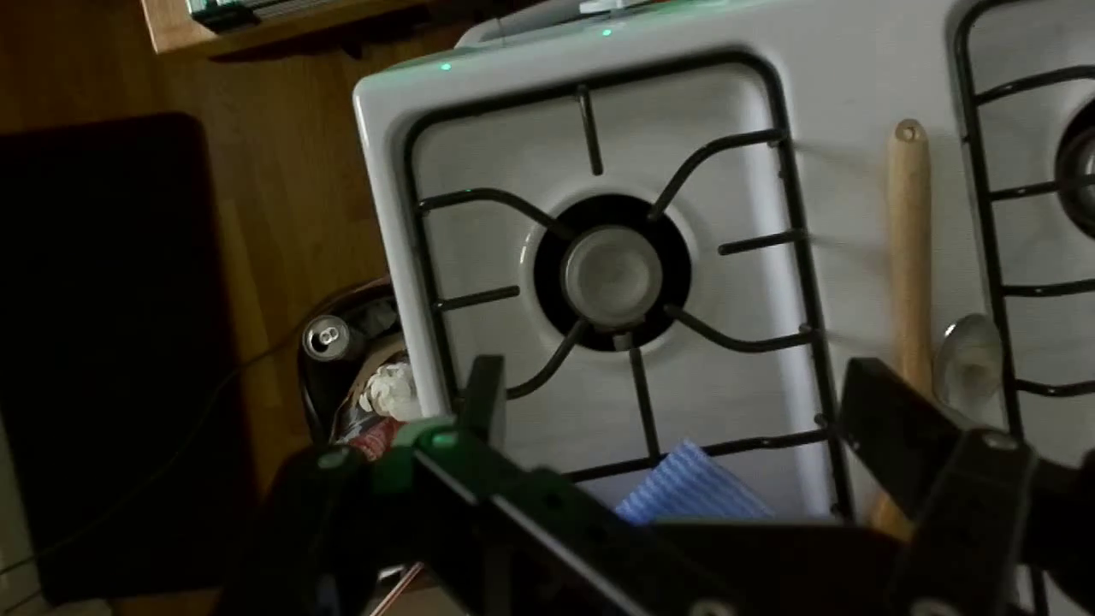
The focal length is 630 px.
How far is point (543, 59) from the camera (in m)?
0.381
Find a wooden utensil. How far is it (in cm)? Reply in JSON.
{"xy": [909, 257], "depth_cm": 36.6}
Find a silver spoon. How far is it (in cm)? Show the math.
Location: (969, 364)
Endpoints: (967, 316), (967, 417)
Apparent size = 417 − 316 = 101 px
Physical size ≈ 6.2 cm
Depth = focal length × physical size / apparent size = 630 × 6.2 / 101 = 38.7 cm
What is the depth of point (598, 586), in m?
0.074
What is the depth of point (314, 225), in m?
1.313
